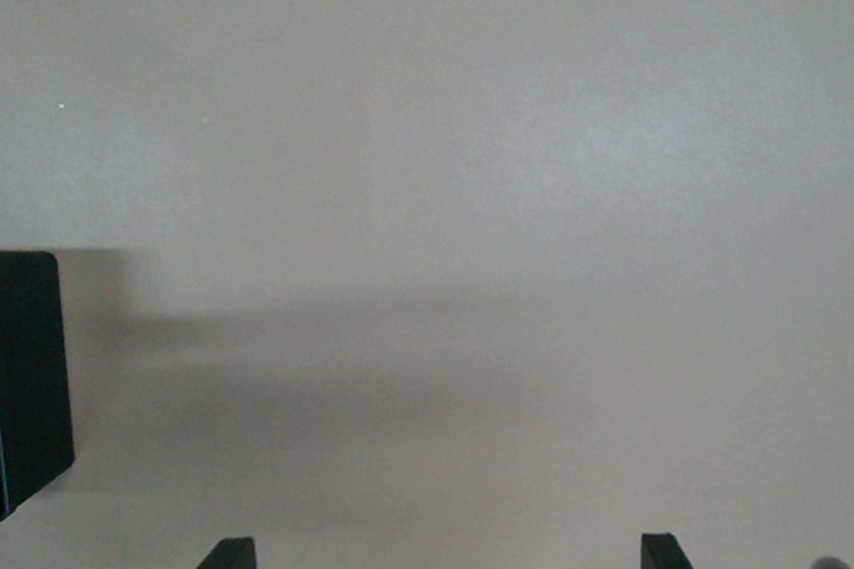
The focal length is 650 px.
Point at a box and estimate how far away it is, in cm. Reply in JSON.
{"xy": [19, 393], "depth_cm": 57.0}
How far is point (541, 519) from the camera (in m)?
0.657
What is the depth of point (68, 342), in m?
0.648
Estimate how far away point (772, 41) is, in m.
0.579
